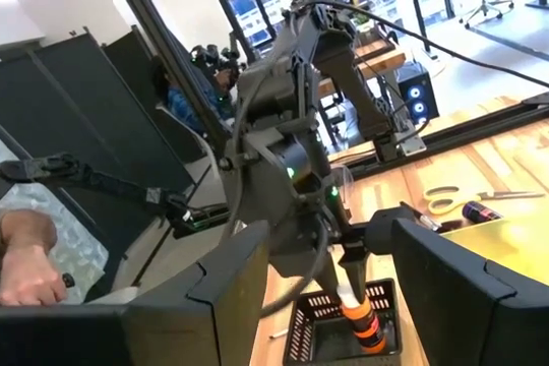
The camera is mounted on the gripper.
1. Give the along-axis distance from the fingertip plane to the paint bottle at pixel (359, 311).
Around 21.3 centimetres to go.
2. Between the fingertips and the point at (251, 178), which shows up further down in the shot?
The fingertips are further down in the shot.
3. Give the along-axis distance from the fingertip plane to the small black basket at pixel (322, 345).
Around 27.1 centimetres to go.
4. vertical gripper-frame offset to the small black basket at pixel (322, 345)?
About 33.7 centimetres down.
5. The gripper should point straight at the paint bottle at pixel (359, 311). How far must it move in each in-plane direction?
Slide 5.1 centimetres right and 22.3 centimetres down.
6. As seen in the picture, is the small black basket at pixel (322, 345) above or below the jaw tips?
The small black basket at pixel (322, 345) appears below the jaw tips in the picture.
